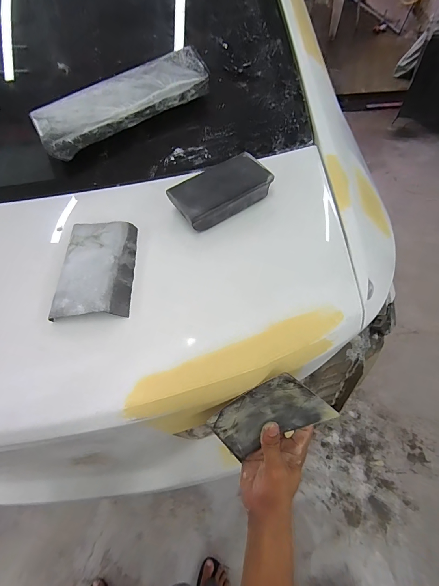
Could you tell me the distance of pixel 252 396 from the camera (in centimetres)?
35.7

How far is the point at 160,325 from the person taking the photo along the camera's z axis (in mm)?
373

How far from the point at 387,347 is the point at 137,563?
141.2cm

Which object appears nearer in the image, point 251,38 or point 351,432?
point 251,38

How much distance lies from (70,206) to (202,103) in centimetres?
28.3

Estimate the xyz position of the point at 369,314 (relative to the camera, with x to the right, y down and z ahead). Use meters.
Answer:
(0.190, 0.027, 0.395)

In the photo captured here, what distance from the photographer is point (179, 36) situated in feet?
4.876

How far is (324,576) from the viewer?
3.514ft

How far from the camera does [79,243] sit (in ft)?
1.338

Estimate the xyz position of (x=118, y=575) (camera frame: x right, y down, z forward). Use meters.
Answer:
(-0.360, 1.010, 1.118)

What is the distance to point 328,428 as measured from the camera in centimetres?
135.9

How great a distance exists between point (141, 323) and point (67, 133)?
1.089ft

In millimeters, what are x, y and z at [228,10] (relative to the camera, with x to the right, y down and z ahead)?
(18, -545, 602)

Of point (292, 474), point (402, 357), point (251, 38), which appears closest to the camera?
point (292, 474)

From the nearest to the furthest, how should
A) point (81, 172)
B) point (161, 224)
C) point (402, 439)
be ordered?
1. point (161, 224)
2. point (81, 172)
3. point (402, 439)

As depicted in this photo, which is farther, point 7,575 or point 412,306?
point 412,306

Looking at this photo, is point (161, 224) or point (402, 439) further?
point (402, 439)

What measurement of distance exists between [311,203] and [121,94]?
34.9 cm

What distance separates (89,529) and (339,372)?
1187mm

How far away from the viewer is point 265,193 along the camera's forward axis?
17.96 inches

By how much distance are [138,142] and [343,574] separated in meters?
1.442

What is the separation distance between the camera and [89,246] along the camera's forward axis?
406mm

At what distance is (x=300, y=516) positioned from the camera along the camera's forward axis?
1.161 metres
